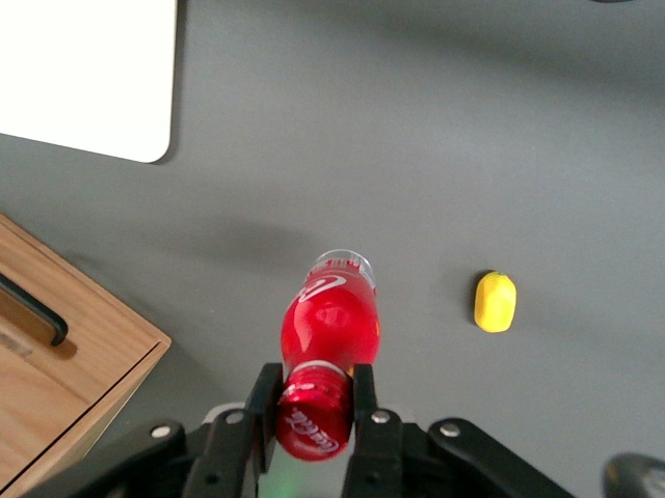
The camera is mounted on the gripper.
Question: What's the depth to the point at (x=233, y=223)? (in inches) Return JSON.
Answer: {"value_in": 22}

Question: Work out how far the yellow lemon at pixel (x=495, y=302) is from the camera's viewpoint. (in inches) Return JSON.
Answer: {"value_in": 20}

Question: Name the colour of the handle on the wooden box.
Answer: The handle is black.

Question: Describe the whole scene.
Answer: A black gripper at the bottom of the view holds a red bottle with a red cap above a plain grey surface. A small yellow object lies to the right, and a wooden box or drawer with a dark handle is on the left. Part of a flat white object with a rounded corner shows at the top left.

